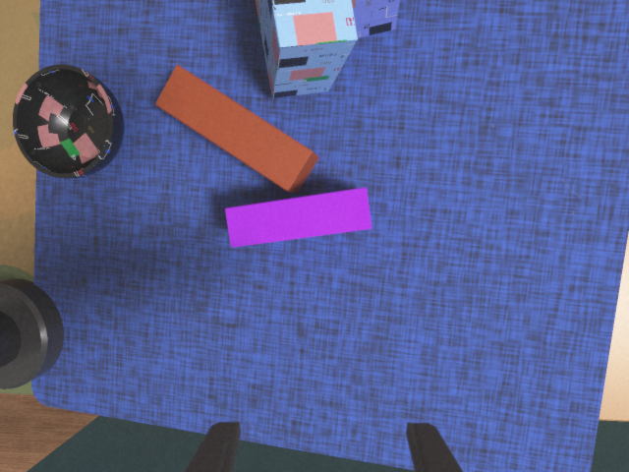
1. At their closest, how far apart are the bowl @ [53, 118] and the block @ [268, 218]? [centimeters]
10.3
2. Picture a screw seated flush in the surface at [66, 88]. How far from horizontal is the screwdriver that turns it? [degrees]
33
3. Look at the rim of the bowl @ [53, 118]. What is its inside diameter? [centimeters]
7.4
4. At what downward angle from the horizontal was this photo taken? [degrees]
81
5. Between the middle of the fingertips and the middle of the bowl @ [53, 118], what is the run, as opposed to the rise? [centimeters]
24.2
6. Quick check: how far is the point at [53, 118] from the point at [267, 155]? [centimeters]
18.6
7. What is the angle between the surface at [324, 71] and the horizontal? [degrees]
90
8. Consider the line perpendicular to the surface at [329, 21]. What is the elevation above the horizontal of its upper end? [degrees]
73
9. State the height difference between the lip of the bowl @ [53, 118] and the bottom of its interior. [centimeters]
3.1
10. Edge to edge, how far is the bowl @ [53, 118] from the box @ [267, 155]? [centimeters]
3.3
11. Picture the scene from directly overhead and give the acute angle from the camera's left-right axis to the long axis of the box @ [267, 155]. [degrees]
33
